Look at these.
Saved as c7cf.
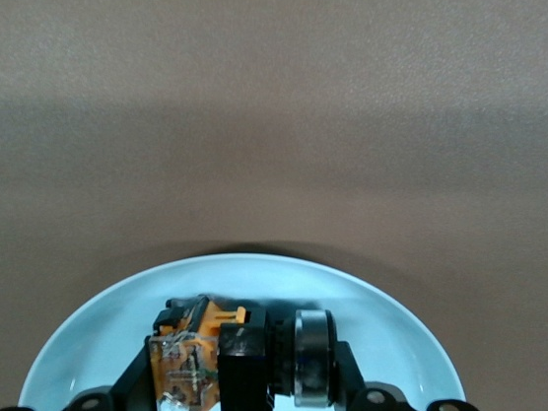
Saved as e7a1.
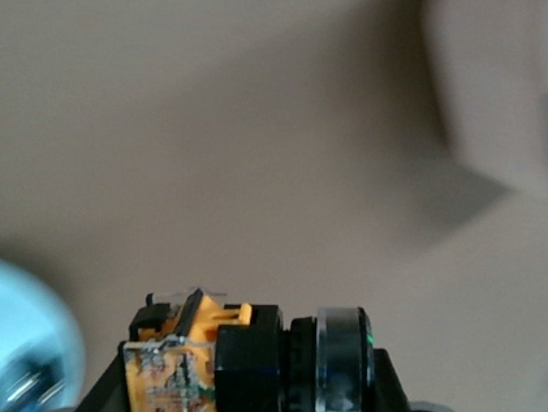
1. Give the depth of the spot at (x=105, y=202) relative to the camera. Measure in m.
roughly 0.333 m
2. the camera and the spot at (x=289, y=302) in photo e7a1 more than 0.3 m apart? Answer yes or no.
yes
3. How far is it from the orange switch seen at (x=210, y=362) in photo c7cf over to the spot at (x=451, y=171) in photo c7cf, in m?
roughly 0.113 m
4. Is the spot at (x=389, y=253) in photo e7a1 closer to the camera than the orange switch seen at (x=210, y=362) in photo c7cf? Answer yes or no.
no
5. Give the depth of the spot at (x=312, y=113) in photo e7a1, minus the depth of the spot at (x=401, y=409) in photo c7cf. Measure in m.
0.275 m
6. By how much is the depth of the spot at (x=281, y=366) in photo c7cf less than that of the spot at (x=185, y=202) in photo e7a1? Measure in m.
0.227 m
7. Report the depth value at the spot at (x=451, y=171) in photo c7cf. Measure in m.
roughly 0.145 m
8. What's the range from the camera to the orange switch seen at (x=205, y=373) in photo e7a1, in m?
roughly 0.134 m
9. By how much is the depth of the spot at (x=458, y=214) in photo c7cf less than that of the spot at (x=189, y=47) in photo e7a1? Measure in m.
0.175 m
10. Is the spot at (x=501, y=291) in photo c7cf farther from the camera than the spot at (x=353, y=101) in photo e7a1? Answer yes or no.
no
